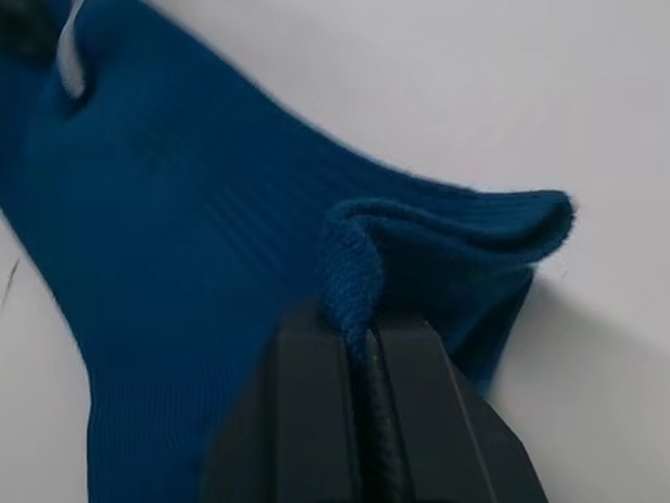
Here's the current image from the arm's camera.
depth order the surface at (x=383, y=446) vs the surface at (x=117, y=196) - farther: the surface at (x=117, y=196)
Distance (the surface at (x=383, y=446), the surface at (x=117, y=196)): 4.4 in
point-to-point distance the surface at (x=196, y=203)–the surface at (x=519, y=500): 4.0 in
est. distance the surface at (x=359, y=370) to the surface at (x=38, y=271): 4.9 in
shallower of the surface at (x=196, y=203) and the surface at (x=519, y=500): the surface at (x=519, y=500)
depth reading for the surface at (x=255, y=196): 5.4 in
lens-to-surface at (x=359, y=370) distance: 2.9 in
